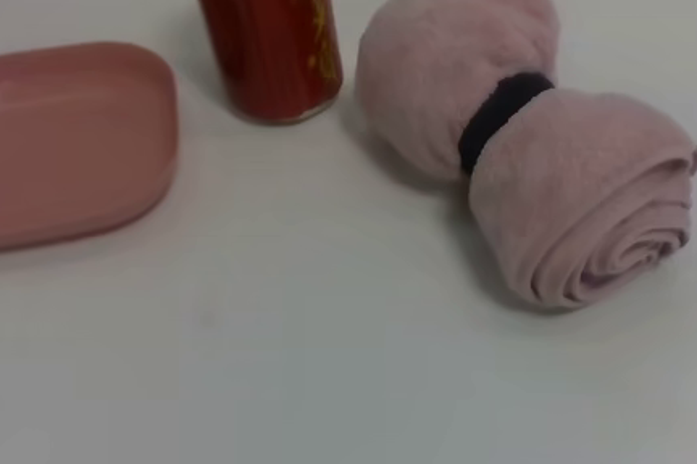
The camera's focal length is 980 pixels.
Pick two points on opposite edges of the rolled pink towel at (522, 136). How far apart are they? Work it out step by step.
Actual size ≈ 17.2 cm
Opposite edges: (371, 21), (675, 252)
Size in the image = sqrt((675 - 371)^2 + (252 - 21)^2) = 382 px
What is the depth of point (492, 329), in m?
0.43
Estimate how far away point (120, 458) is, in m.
0.39
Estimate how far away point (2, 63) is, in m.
0.51
